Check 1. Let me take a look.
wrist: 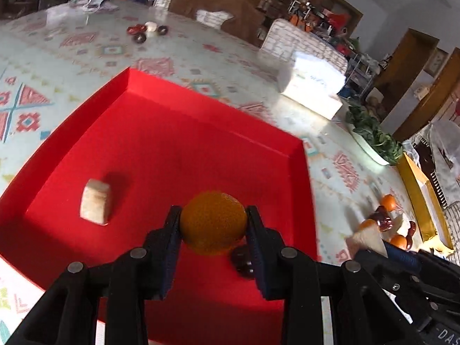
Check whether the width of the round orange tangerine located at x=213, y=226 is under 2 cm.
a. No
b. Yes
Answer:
a
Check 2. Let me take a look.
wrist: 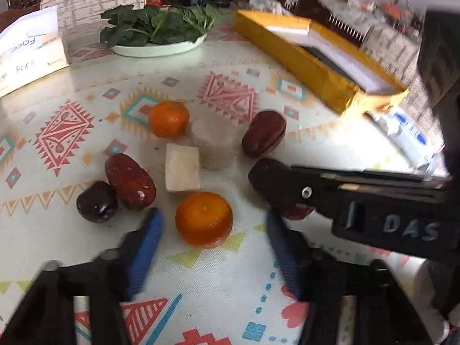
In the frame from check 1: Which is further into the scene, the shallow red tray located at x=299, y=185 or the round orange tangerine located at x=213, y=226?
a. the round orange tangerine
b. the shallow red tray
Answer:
b
